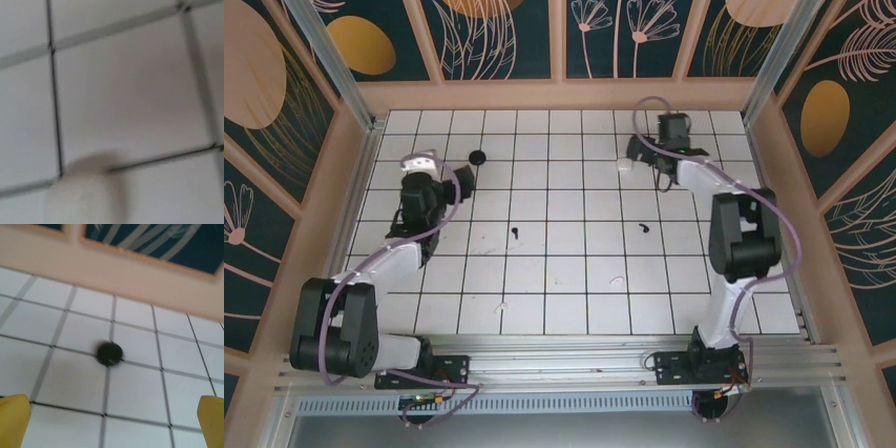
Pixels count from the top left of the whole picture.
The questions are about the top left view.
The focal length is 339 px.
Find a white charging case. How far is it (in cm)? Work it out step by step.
Pixel: (85, 214)
Endpoints: (46, 217), (123, 208)
Span in pixels = sqrt((123 - 46)^2 + (217 - 208)^2) = 78 px
Actual span ≈ 4.5 cm
Distance = focal length * actual span / span in pixels = 339 * 4.5 / 78 = 19.6 cm
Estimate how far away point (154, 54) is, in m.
0.23
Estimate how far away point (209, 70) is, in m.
0.21
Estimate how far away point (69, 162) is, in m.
0.22
